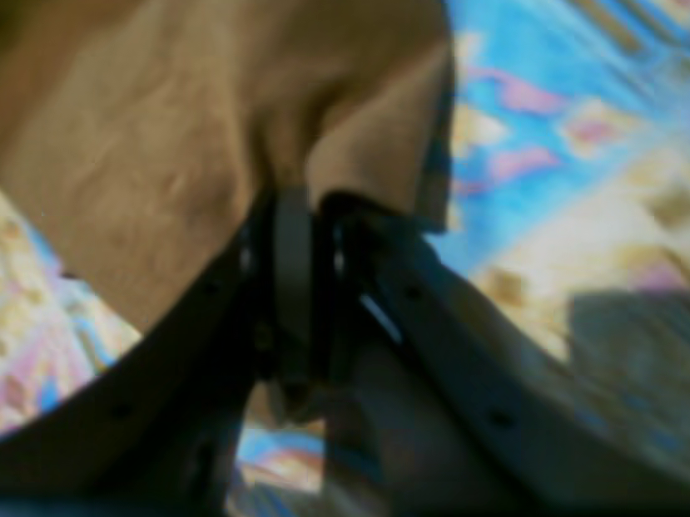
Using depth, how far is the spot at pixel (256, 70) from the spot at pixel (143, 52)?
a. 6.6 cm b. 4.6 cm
b
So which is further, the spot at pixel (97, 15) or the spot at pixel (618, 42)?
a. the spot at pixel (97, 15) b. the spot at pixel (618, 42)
a
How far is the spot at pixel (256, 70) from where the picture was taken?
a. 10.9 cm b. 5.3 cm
a
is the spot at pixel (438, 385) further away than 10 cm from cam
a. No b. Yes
a
